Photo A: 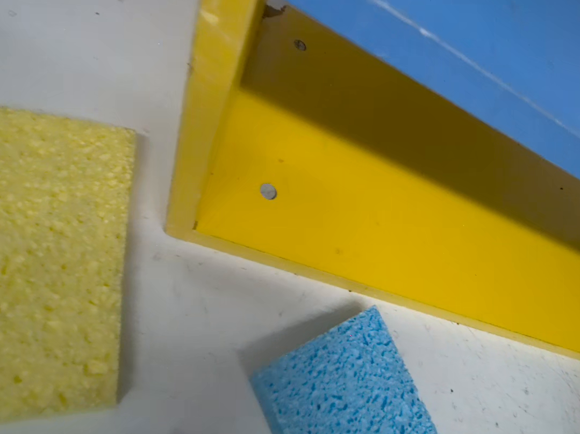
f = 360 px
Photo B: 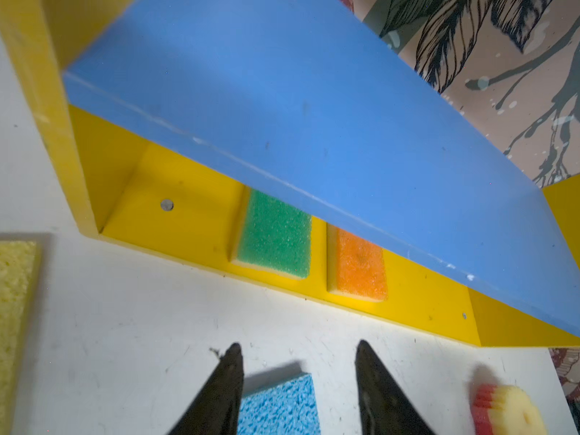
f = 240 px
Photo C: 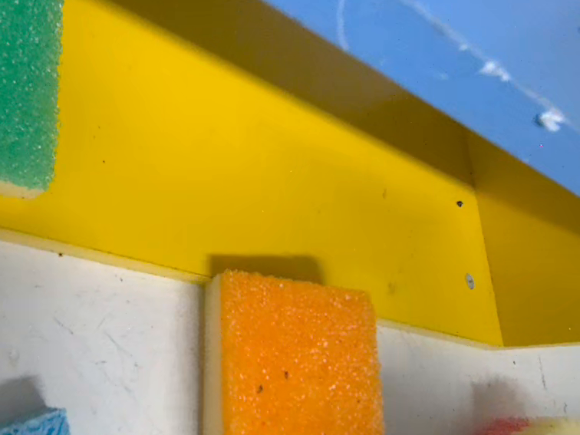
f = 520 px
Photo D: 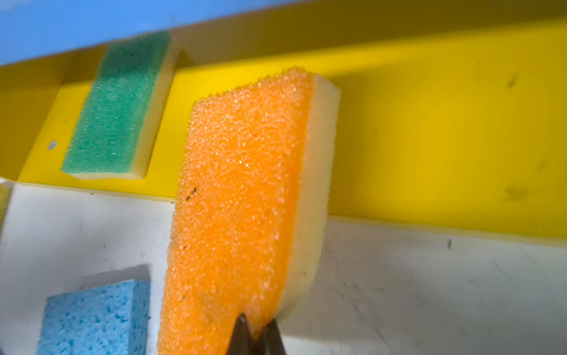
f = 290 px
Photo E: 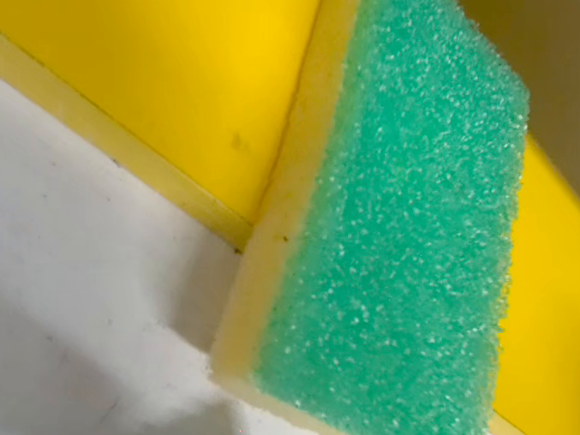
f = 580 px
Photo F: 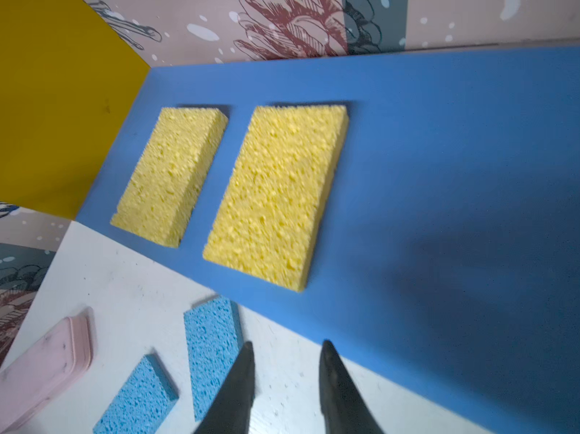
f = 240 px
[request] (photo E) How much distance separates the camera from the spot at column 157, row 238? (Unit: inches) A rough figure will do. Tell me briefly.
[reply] 5 inches from the camera.
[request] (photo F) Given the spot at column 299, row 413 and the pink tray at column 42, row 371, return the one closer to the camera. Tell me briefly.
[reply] the spot at column 299, row 413
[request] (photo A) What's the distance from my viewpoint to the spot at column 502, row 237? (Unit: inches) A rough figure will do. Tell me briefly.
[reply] Looks like 11 inches.
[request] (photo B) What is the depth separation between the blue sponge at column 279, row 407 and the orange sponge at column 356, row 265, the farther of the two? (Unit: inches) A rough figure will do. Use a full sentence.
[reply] The orange sponge at column 356, row 265 is 3 inches farther back.
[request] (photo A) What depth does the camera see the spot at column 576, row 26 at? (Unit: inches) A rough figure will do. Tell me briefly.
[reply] 6 inches.
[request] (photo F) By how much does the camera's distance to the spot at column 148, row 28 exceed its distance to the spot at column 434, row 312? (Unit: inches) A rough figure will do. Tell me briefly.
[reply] Close to 15 inches.
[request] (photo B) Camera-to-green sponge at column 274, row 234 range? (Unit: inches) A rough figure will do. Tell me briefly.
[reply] It's roughly 9 inches from the lens.
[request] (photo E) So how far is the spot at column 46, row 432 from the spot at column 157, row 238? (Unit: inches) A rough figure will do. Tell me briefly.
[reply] That's roughly 2 inches.
